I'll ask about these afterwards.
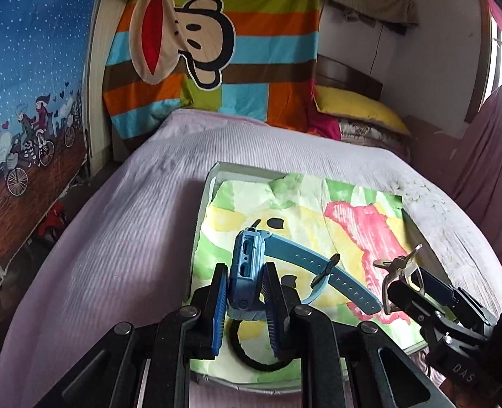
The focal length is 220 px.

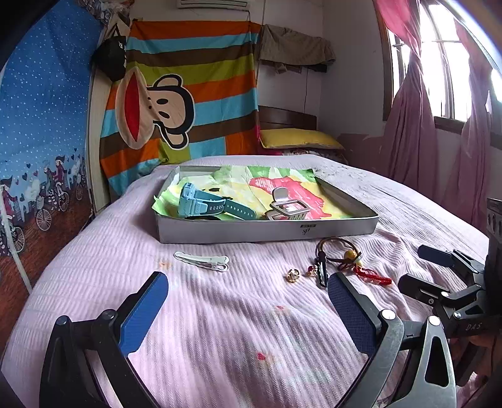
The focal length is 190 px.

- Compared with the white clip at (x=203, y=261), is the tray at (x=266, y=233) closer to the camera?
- no
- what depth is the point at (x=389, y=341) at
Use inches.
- 1.8 inches
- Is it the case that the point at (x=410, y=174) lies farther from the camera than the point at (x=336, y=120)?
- no
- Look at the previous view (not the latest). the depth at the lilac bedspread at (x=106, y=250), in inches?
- 6.4 inches
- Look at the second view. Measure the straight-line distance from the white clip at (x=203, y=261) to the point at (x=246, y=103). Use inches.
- 61.8 inches
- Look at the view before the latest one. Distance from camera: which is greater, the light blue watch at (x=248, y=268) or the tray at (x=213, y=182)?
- the tray
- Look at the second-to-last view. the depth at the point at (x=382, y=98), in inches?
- 56.9 inches
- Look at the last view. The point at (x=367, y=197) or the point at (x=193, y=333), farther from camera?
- the point at (x=367, y=197)
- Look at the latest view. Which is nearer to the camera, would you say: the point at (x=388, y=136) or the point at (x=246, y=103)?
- the point at (x=388, y=136)
